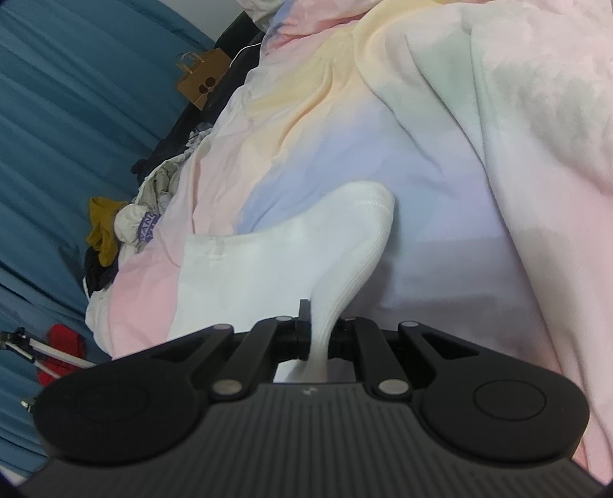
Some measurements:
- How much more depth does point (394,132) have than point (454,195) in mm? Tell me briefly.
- Depth-wise, point (394,132) exceeds point (454,195) by 54 mm.
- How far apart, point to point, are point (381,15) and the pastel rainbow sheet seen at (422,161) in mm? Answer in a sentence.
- Measured point to point, point (381,15) and the pastel rainbow sheet seen at (422,161) are 224 mm apart.
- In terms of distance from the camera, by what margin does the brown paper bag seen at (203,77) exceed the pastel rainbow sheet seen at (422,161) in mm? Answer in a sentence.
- Taking the pastel rainbow sheet seen at (422,161) as the reference, the brown paper bag seen at (203,77) is farther away by 990 mm.
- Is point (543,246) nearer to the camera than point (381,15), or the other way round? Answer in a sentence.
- Comparing point (381,15) with point (543,246), the nearer to the camera is point (543,246).
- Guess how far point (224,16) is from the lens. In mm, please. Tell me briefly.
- Looking through the camera, point (224,16) is about 1244 mm away.
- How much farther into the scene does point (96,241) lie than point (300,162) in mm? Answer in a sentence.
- Behind point (300,162), at a greater camera distance, sits point (96,241), by 662 mm.
